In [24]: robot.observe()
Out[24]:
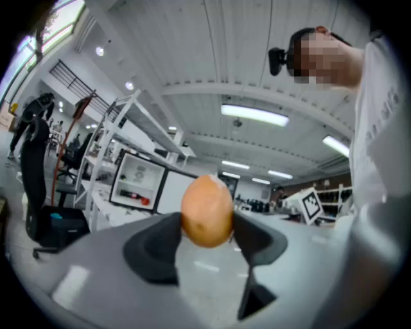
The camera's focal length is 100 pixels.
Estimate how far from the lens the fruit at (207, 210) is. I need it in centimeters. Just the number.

8.8

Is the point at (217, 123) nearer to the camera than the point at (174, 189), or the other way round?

point at (174, 189)

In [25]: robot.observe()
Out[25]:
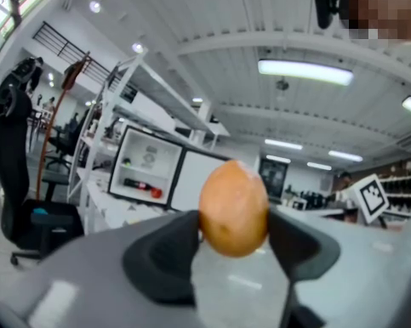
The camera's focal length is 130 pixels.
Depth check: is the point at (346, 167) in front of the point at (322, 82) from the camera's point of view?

no

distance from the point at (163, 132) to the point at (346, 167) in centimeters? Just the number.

736.8

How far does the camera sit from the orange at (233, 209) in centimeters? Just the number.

9.1

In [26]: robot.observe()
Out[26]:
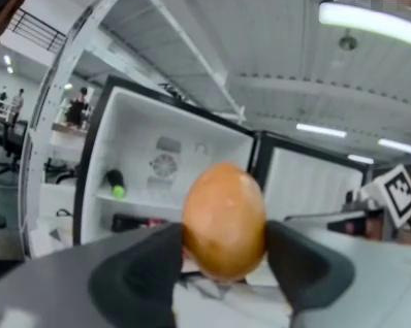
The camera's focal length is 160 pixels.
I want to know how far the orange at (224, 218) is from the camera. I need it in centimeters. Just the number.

9.3

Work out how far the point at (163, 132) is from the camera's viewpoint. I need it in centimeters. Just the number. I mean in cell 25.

160.5

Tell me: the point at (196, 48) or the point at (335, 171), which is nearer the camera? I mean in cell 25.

point at (196, 48)

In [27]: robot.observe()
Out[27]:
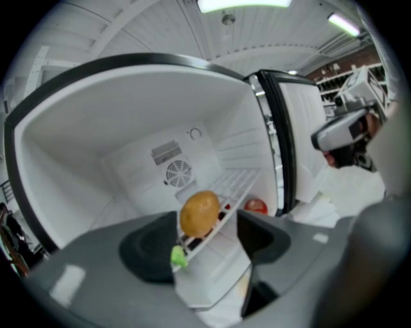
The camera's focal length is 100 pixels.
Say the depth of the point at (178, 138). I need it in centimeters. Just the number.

29.2

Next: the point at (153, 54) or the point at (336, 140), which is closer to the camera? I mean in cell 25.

point at (336, 140)

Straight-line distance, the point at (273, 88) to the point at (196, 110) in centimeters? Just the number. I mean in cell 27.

19.5

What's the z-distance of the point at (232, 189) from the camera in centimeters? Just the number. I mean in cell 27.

25.2

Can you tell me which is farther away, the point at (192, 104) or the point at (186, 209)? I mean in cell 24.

point at (192, 104)

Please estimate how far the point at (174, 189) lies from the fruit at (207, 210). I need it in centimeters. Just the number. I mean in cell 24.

83.8

